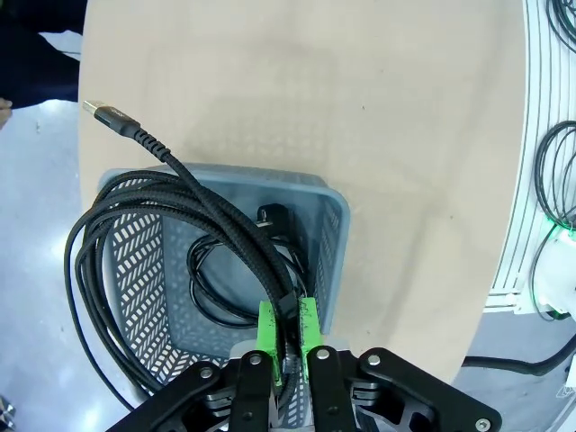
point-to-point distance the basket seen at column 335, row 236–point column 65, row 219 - 1.543 meters
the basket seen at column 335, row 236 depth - 0.282 meters
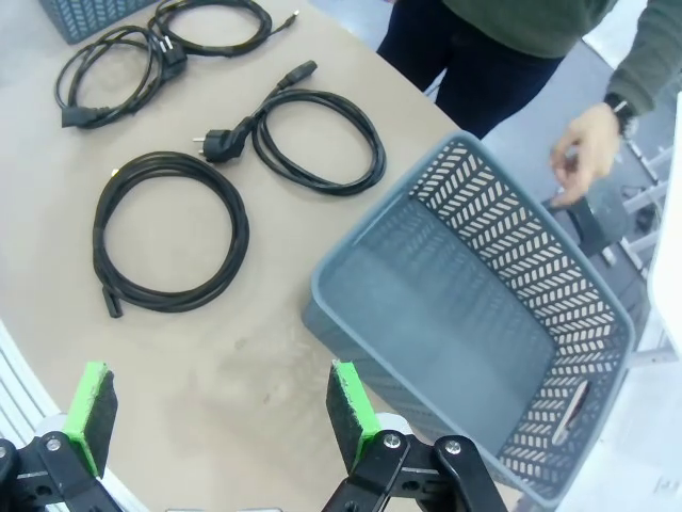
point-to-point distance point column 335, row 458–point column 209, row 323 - 0.183 meters
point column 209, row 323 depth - 0.361 meters
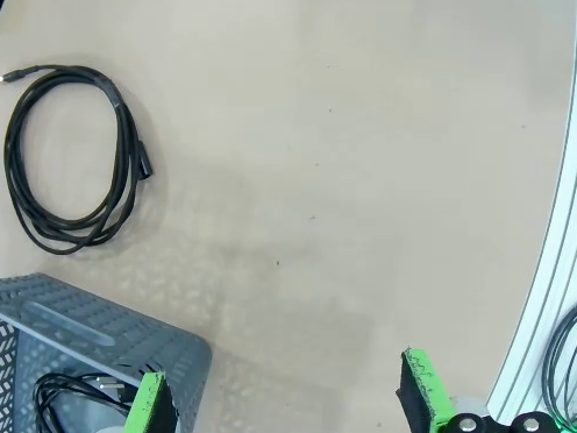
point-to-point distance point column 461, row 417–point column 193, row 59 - 0.334 meters
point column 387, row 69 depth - 0.332 meters
